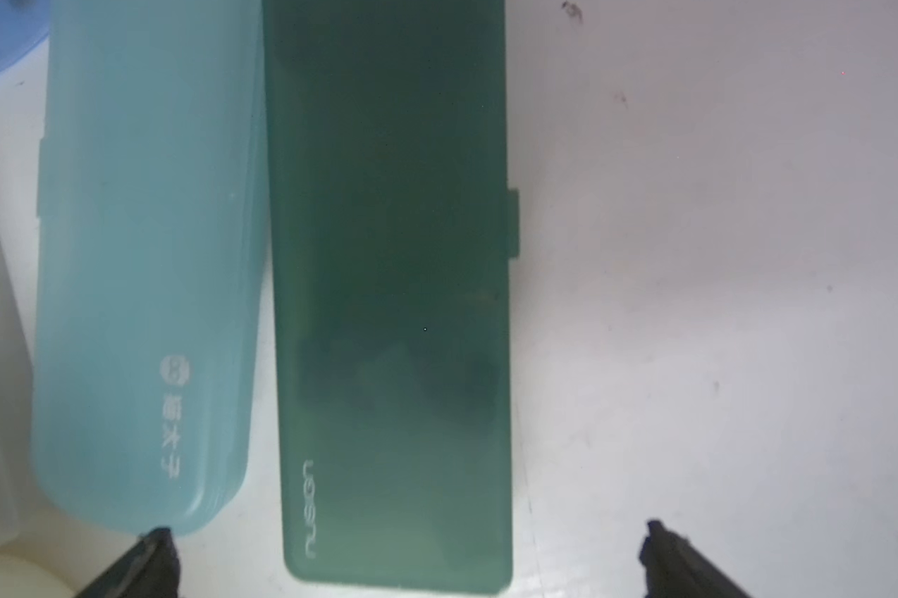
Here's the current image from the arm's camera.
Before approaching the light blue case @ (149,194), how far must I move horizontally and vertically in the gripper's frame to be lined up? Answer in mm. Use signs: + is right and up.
-81, 45
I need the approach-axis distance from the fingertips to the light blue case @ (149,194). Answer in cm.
8.6
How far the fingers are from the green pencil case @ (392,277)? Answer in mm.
65
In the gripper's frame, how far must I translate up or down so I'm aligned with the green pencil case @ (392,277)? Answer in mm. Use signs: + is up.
30
